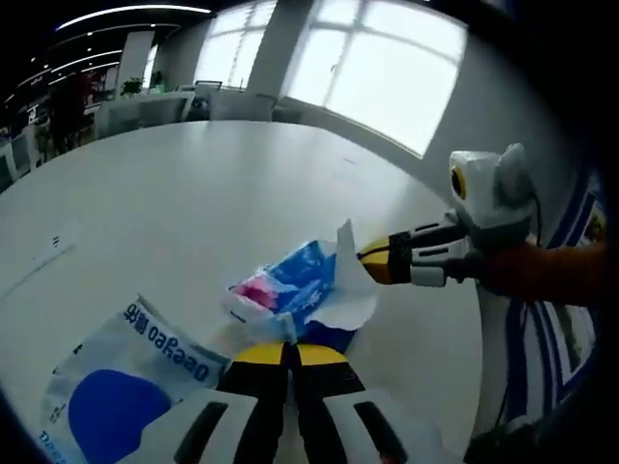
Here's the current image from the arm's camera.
Compute the depth of the spot at pixel (438, 235) in camera coordinates. In cm, please. Just the number. 17.6
dist the white table seen at (193, 203) to the spot at pixel (363, 359), in cm? Just the number. 29.5
Work out how far the white table seen at (193, 203) is from the camera's viewpoint. In cm, please. Just the number. 26.8
closer one? the white tissue seen at (350, 290) / the spot at pixel (363, 359) white tissue seen at (350, 290)
Need depth of the blue tissue pack seen at (290, 282) from the camera. In cm, please. Just the number. 13.7
Would you say the spot at pixel (418, 145) or the spot at pixel (150, 276) is farther from the camera? spot at pixel (418, 145)
